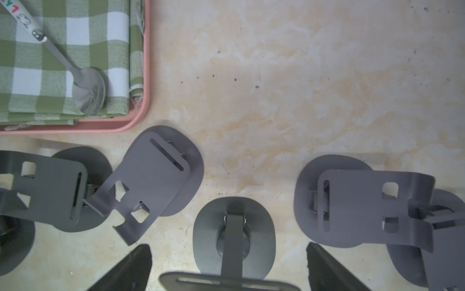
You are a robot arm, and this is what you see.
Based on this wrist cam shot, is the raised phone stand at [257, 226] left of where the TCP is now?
No.

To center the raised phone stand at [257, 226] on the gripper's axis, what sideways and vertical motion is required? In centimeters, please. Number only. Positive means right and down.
[2.6, 4.3]

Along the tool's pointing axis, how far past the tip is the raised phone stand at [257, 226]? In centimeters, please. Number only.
5.2

